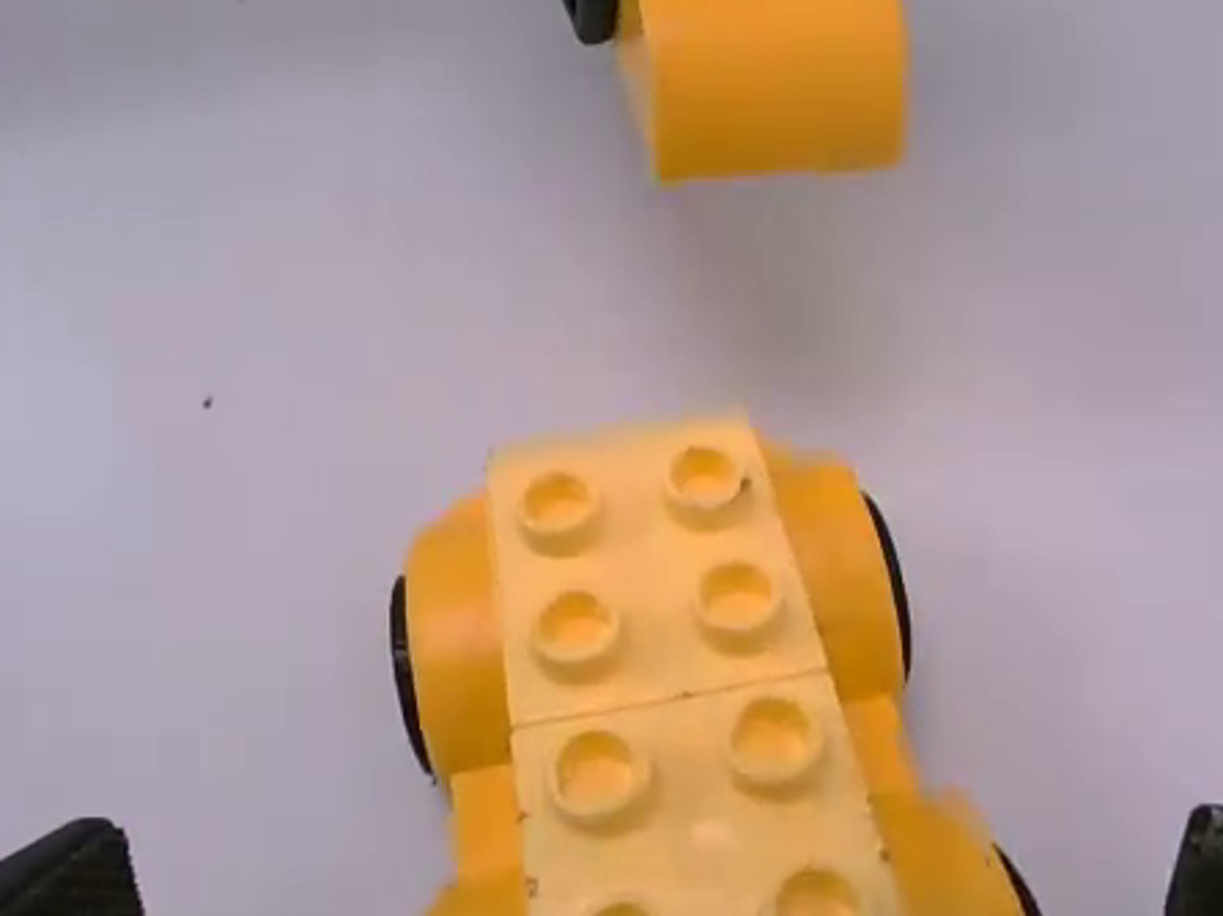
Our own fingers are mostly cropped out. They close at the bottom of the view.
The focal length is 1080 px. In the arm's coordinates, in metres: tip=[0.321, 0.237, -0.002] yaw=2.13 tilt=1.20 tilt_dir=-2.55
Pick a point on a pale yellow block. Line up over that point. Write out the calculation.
Pale yellow block: pixel (643, 549)
Spot straight below the gripper: (650, 873)
Gap right in the picture ≈ 0.000 m
Gap up in the picture ≈ 0.034 m
Picture right, in the arm's axes = (cos(yaw), sin(yaw)) = (cos(2.13), sin(2.13)) = (-0.531, 0.848)
Picture up, in the arm's axes = (-sin(yaw), cos(yaw)) = (-0.848, -0.531)
Move = gap right × picture right + gap up × picture up = 0.000 × (-0.531, 0.848) + 0.034 × (-0.848, -0.531) = (-0.029, -0.018) m
Goal = tip + move = (0.321, 0.237) + (-0.029, -0.018) = (0.292, 0.219) m
Distance to move = √((-0.029)² + (-0.018)²) = 0.034 m
Lined up before moving (within 0.02 m)? 0.034 ≥ 0.02, so no
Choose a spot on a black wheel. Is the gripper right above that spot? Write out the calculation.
Black wheel: pixel (1026, 898)
Spot straight below the gripper: (650, 873)
Gap right in the picture ≈ 0.035 m
Gap up in the picture ≈ 0.001 m
Picture right, in the arm's axes = (cos(yaw), sin(yaw)) = (cos(2.13), sin(2.13)) = (-0.531, 0.848)
Picture up, in the arm's axes = (-sin(yaw), cos(yaw)) = (-0.848, -0.531)
Move = gap right × picture right + gap up × picture up = 0.035 × (-0.531, 0.848) + 0.001 × (-0.848, -0.531) = (-0.019, 0.029) m
Goal = tip + move = (0.321, 0.237) + (-0.019, 0.029) = (0.302, 0.266) m
Distance to move = √((-0.019)² + 0.029²) = 0.035 m
Lined up (within 0.02 m)? 0.035 ≥ 0.02, so no
